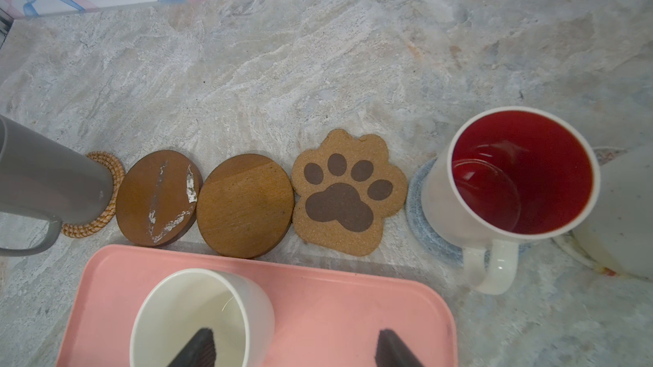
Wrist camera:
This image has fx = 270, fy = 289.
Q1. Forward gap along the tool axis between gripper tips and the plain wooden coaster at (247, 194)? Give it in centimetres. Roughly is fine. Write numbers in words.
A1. twenty centimetres

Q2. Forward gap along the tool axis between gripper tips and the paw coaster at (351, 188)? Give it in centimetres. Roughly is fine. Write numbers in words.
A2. eighteen centimetres

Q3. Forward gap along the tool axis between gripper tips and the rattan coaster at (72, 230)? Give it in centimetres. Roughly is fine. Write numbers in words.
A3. twenty-two centimetres

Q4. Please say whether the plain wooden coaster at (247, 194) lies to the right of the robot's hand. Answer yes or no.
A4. no

